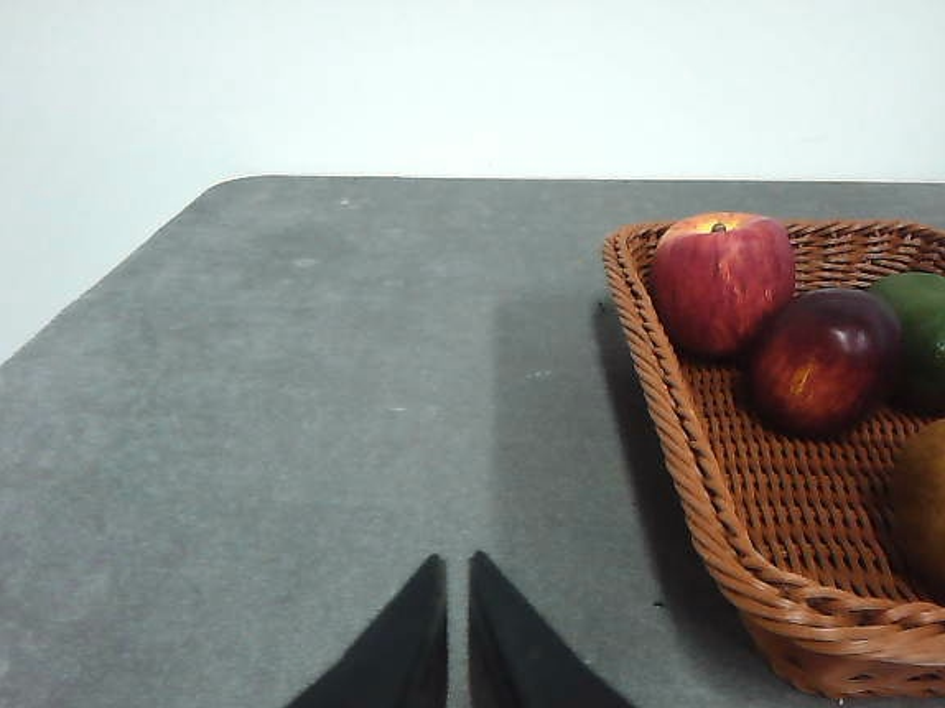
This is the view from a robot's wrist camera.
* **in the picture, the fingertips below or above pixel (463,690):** Above.
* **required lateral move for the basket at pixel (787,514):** Right.
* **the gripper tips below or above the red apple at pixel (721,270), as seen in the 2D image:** Below.
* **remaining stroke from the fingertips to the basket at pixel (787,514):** 6.0 inches.
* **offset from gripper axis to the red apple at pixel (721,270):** Right 4.8 inches, up 0.1 inches.
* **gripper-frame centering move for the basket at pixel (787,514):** Right 5.0 inches, down 2.9 inches.
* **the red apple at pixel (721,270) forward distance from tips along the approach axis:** 9.7 inches.
